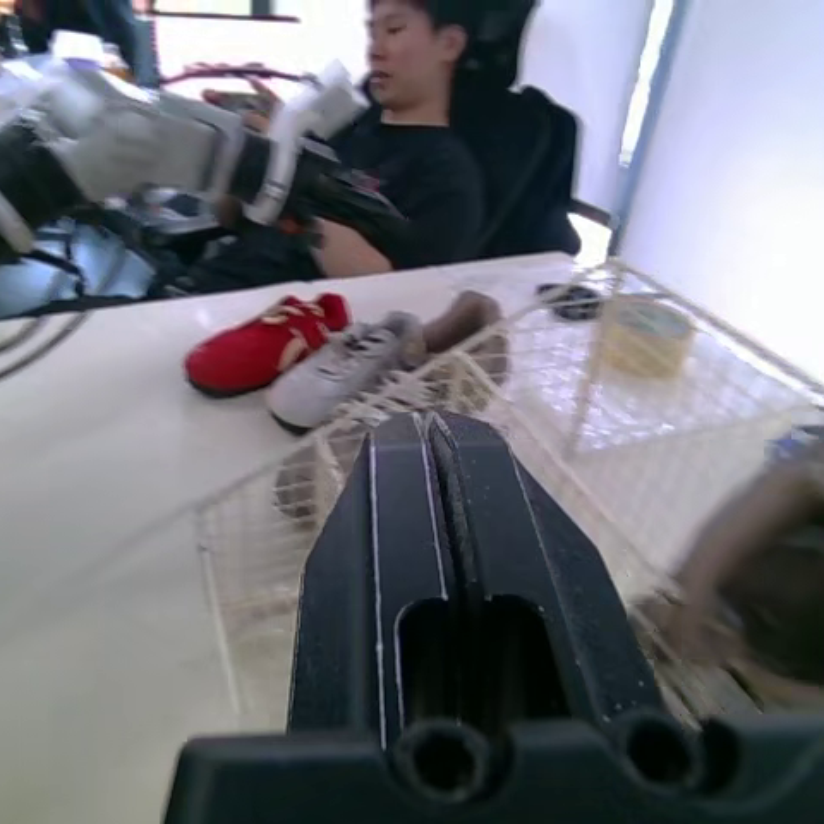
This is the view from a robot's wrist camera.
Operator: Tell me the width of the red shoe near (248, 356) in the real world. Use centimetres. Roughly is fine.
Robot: I'd estimate 6 centimetres.
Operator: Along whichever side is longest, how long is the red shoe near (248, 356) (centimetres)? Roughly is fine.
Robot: close to 16 centimetres
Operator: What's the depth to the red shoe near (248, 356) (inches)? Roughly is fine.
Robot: Its depth is about 24 inches.
